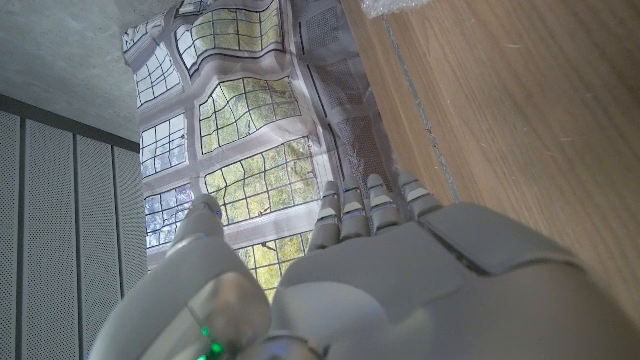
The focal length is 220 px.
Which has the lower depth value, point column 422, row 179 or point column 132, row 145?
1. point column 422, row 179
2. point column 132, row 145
1
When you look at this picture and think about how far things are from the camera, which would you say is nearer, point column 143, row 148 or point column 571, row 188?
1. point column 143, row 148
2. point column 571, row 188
2
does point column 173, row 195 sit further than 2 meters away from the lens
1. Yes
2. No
2
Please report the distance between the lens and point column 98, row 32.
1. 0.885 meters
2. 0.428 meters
1
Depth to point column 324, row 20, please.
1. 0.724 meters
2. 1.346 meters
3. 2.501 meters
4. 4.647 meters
1
